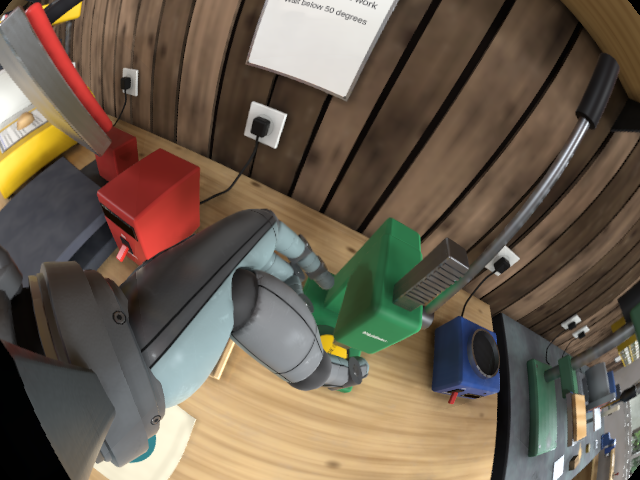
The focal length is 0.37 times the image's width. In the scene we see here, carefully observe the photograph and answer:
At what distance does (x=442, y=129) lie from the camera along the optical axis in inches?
14.20

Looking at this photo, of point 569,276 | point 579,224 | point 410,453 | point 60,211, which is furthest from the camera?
point 569,276

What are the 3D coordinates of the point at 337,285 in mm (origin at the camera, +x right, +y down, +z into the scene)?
(27, 69, 354)

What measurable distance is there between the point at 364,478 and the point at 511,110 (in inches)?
26.32

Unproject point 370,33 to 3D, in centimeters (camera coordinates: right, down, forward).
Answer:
(8.3, -34.1, 27.7)

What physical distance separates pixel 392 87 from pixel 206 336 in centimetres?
44.8

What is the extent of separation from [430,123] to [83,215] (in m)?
0.616

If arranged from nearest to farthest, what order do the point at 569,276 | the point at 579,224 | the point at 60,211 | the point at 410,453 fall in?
the point at 60,211 < the point at 410,453 < the point at 579,224 < the point at 569,276

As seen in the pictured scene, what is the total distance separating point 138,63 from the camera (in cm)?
38.6

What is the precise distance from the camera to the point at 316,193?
1.785ft

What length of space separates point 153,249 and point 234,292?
0.295 metres

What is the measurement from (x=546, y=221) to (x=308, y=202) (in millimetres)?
604

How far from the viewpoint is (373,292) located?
0.196m

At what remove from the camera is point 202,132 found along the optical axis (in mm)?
508

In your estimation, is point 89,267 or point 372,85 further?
point 372,85

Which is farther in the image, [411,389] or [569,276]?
[569,276]

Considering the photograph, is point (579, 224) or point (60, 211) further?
point (579, 224)

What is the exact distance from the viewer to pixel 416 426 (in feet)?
1.004

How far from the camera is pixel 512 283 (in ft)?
1.733

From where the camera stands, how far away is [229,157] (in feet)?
1.773

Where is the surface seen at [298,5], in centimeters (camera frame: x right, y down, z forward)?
(-3.7, -40.9, 26.4)

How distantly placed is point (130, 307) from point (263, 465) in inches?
12.93

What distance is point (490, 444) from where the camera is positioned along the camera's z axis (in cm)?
29.5
